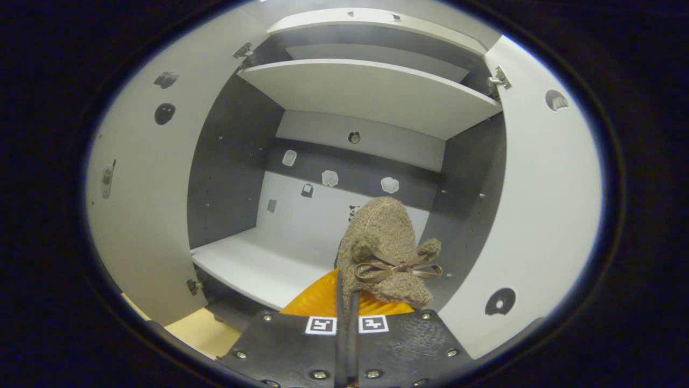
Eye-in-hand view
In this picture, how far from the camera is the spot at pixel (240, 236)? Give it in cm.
38.8 centimetres.
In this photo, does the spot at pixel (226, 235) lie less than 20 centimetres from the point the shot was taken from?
no
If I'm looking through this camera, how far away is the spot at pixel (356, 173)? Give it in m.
Depth: 0.447 metres.
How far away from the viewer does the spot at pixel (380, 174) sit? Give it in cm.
It's roughly 43.9 centimetres from the lens.
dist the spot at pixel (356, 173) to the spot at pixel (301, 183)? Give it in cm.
Roughly 15.4 centimetres.
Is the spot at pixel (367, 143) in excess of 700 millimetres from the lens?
no
